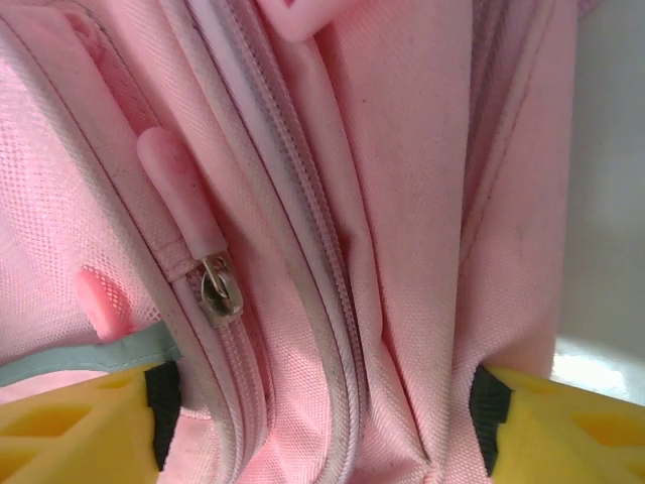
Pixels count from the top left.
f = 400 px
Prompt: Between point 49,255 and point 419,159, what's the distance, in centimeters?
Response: 8.7 cm

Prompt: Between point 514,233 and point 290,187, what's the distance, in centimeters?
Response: 4.9 cm

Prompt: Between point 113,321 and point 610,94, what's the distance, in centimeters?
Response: 12.0 cm

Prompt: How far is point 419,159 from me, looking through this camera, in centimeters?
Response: 8.0 cm

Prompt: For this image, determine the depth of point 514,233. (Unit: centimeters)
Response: 8.4 cm

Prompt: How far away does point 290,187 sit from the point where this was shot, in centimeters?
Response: 8.0 cm

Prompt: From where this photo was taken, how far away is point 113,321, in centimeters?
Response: 9.1 cm

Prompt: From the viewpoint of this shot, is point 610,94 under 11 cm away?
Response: Yes

